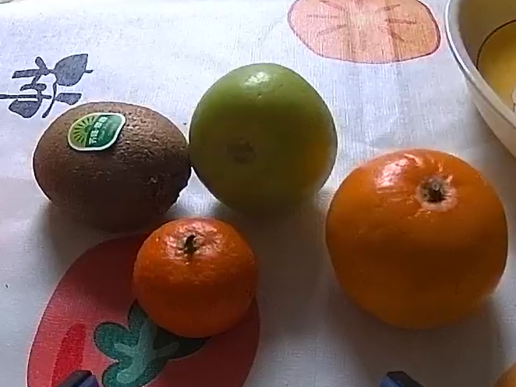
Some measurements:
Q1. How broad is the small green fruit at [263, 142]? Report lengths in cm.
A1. 5.0 centimeters

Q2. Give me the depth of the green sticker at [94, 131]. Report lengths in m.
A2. I'd say 0.198 meters.

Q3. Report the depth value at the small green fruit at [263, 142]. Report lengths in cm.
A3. Close to 18.7 centimeters.

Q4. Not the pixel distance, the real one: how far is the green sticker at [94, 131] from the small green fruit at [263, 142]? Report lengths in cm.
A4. The distance is about 6.0 centimeters.

